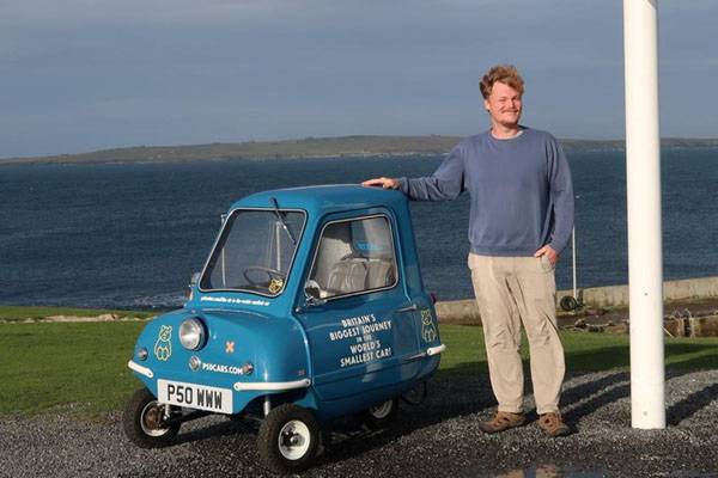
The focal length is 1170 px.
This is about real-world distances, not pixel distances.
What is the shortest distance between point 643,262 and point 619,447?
135 cm

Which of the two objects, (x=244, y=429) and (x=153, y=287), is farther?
(x=153, y=287)

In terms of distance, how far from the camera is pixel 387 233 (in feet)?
28.8

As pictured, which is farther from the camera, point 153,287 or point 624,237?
point 624,237

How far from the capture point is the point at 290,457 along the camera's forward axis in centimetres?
773

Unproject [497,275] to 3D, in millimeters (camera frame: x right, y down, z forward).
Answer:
(1011, 267, 8531)

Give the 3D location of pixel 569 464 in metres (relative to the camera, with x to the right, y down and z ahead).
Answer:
(1.38, 1.48, 7.66)

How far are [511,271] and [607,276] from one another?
5145 centimetres

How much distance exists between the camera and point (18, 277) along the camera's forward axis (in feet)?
212

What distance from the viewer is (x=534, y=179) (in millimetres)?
8328

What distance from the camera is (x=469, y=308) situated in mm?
35781

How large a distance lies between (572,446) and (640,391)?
77 centimetres

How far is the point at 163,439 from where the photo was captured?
8.53m

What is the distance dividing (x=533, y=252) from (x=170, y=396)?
9.07 ft

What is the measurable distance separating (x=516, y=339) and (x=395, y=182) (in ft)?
4.96

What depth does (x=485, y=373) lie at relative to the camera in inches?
454

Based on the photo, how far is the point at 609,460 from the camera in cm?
770

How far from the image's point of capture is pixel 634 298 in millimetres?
8438

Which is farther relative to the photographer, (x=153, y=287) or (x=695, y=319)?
(x=153, y=287)

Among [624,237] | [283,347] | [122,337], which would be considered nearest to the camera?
[283,347]

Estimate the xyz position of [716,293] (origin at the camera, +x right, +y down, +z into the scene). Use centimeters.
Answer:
(1260, 192, 4112)

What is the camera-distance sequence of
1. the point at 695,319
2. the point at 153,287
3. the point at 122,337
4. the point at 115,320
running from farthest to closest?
the point at 153,287, the point at 695,319, the point at 115,320, the point at 122,337

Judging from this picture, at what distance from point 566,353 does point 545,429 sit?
7.20 m
